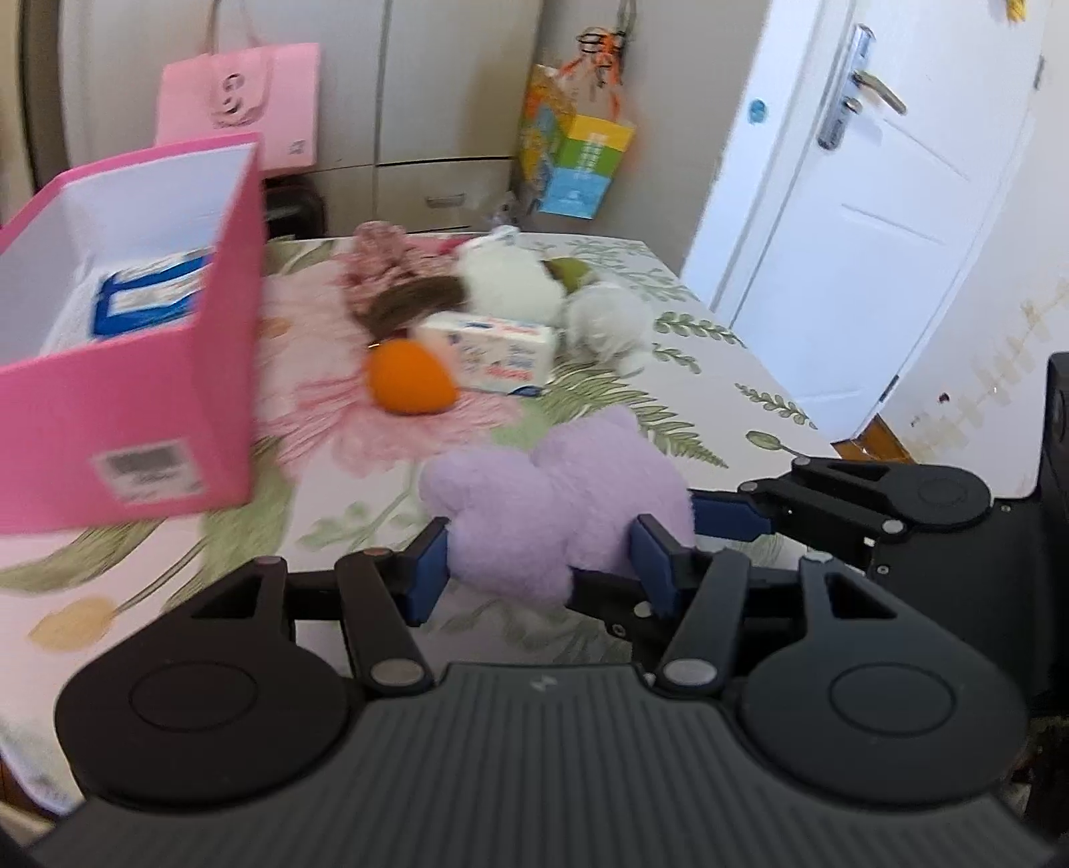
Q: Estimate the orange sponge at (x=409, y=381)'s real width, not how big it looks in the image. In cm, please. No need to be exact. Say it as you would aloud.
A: Four centimetres
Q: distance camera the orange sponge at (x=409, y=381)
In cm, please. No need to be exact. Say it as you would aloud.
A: Twenty-six centimetres
